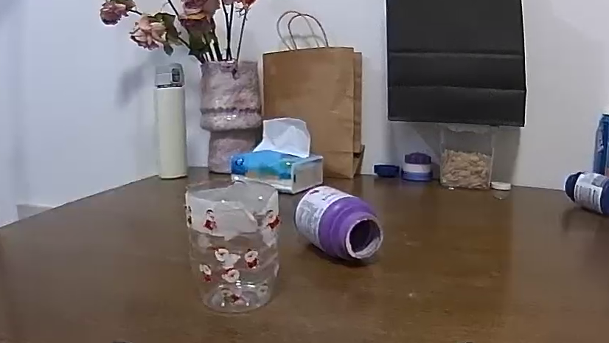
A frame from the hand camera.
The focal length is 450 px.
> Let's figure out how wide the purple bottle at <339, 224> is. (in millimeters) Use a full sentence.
The real-world width of the purple bottle at <339, 224> is close to 63 mm.
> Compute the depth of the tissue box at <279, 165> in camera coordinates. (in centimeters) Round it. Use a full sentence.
The estimated depth of the tissue box at <279, 165> from the camera is 74 cm.
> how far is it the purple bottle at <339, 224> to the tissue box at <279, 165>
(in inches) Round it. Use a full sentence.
In the real scene, the purple bottle at <339, 224> and the tissue box at <279, 165> are separated by 13 in, point to point.
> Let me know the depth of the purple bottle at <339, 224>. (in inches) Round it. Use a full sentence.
Seen from the camera, the purple bottle at <339, 224> lies at a depth of 17 in.
